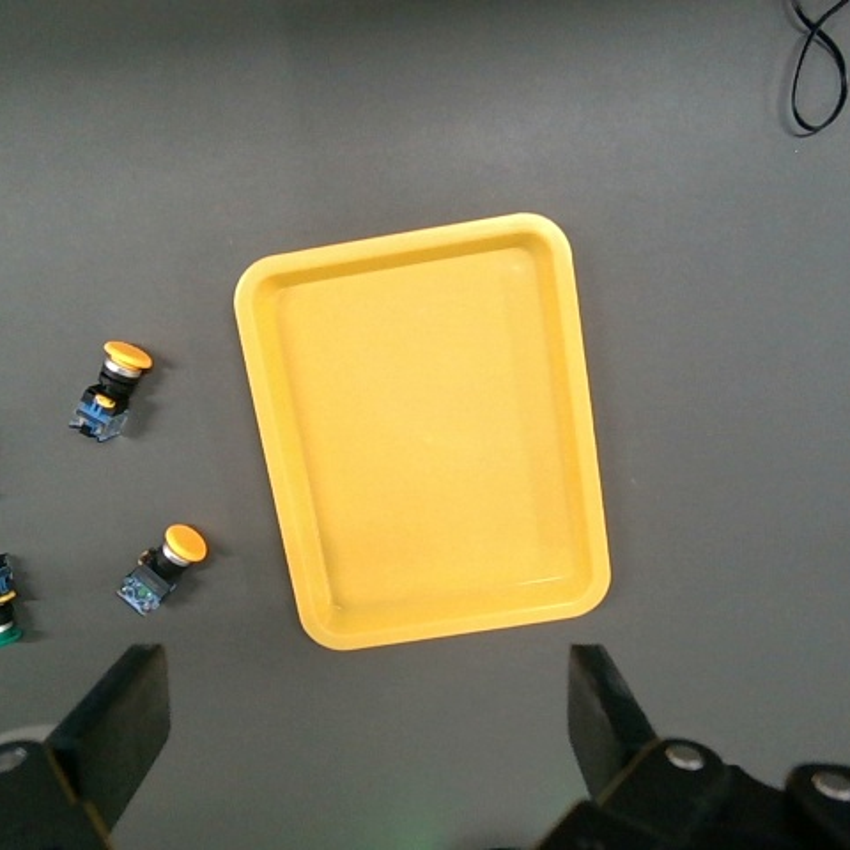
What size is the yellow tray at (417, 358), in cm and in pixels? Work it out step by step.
True size: about 33.1 cm
Edges: (395, 235), (459, 632)
Apparent size = sqrt((459 - 395)^2 + (632 - 235)^2) = 402 px
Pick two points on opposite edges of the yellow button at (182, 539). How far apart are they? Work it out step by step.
True size: about 3.8 cm
Edges: (170, 527), (201, 558)
Apparent size = sqrt((201 - 170)^2 + (558 - 527)^2) = 44 px
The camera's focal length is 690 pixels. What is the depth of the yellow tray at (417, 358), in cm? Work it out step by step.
Distance from the camera = focal length * true size / apparent size = 690 * 33.1 / 402 = 56.8 cm
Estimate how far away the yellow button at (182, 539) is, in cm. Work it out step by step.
Distance from the camera = focal length * true size / apparent size = 690 * 3.8 / 44 = 59.6 cm
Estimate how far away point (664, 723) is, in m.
0.624
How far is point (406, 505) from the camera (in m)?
0.591
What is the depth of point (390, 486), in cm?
58.9
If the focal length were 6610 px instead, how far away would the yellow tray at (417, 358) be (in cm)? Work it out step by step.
Distance from the camera = focal length * true size / apparent size = 6610 * 33.1 / 402 = 544.3 cm
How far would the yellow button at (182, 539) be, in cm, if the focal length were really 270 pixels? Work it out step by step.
Distance from the camera = focal length * true size / apparent size = 270 * 3.8 / 44 = 23.3 cm
